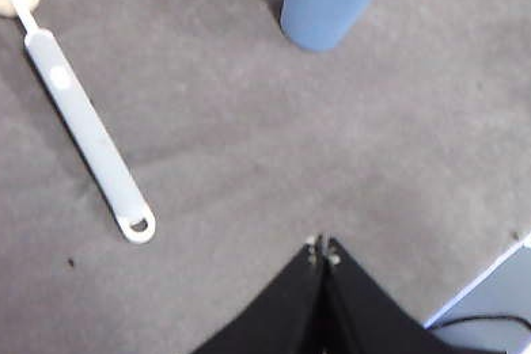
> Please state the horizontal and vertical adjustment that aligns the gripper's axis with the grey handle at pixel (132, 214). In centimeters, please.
You'd move 11.5cm left and 10.4cm down.
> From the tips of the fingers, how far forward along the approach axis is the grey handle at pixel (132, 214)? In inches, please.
That'd be 8.6in.
